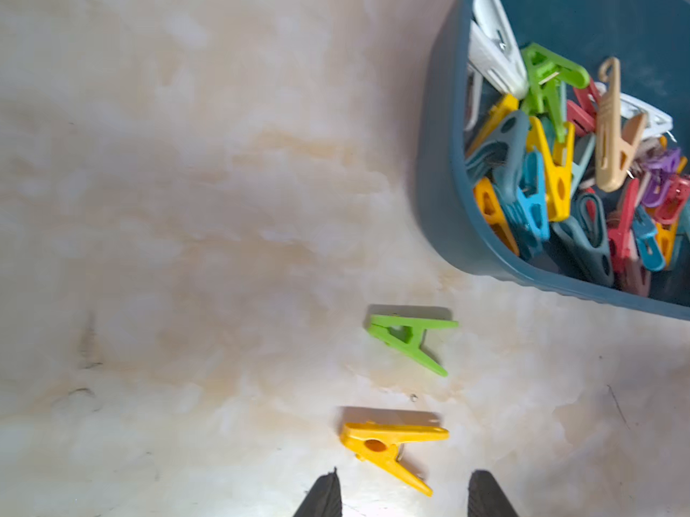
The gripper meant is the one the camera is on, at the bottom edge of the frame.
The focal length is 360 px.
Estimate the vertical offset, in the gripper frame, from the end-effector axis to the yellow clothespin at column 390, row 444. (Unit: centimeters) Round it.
The gripper's vertical error to the yellow clothespin at column 390, row 444, expressed in its own frame, is 5 cm down.
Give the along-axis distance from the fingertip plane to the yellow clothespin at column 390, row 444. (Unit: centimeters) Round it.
For the fingertips to be even with the yellow clothespin at column 390, row 444, the arm must advance 6 cm.
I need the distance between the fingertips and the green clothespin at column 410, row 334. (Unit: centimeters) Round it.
Distance from the fingertips to the green clothespin at column 410, row 334: 9 cm.
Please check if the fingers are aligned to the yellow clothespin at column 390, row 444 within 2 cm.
no
